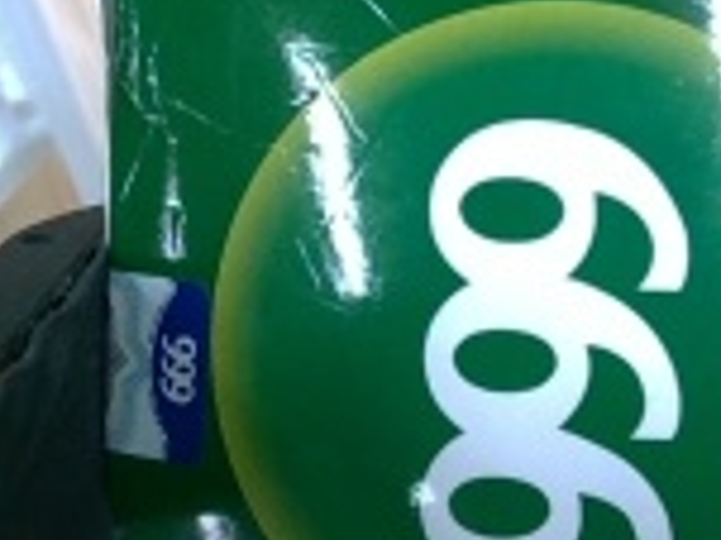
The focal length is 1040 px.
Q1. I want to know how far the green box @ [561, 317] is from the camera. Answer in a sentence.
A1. In camera coordinates, the green box @ [561, 317] has a depth of 8.1 cm.

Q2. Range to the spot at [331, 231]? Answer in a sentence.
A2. From where the picture was taken, the spot at [331, 231] is about 8.1 cm away.

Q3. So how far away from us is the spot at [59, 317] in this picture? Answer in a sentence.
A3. Seen from the camera, the spot at [59, 317] lies at a depth of 8.0 cm.

